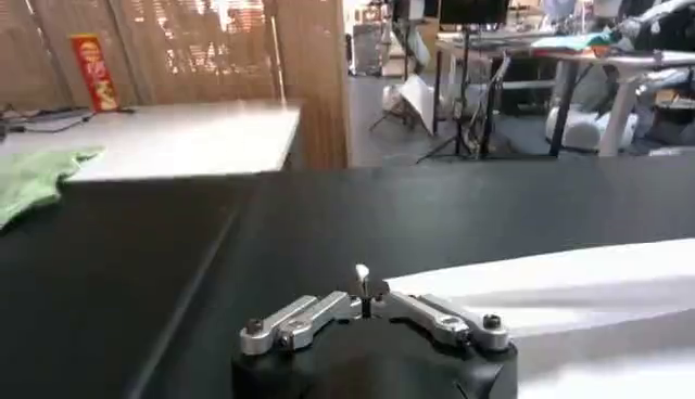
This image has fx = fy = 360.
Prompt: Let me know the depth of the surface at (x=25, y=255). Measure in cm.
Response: 40.8 cm

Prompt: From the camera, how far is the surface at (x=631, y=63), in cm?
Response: 137.4 cm

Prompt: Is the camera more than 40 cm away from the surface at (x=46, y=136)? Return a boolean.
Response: true

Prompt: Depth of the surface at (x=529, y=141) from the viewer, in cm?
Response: 291.2 cm

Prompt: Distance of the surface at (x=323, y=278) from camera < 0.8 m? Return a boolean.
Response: true

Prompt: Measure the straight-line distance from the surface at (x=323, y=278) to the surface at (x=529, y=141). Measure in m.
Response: 3.036 m

